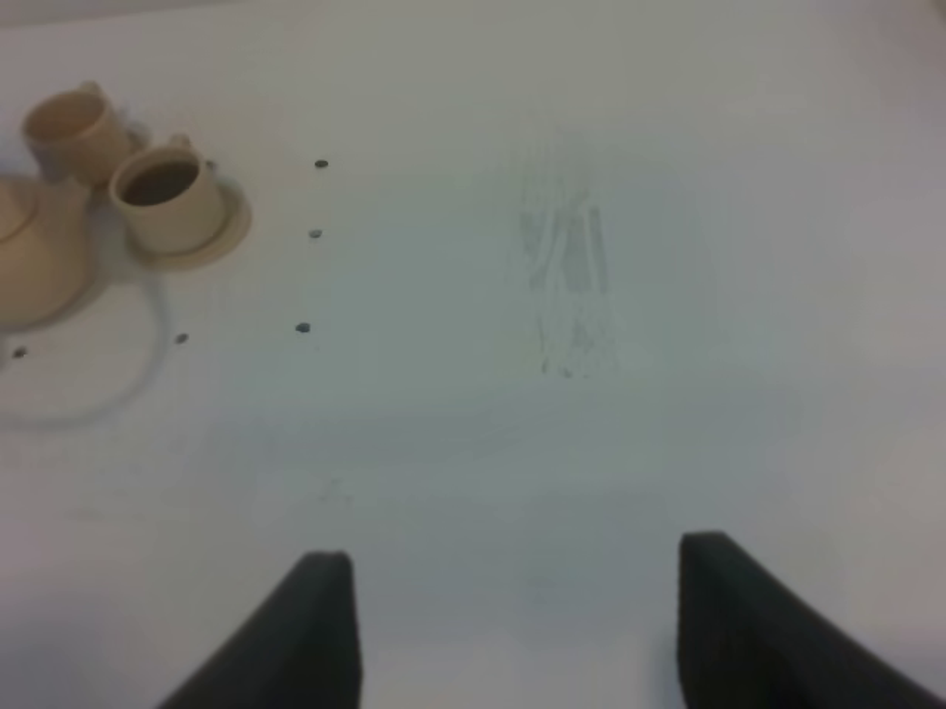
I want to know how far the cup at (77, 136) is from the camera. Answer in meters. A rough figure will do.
0.55 meters or so.

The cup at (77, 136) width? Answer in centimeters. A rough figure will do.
Around 5 centimeters across.

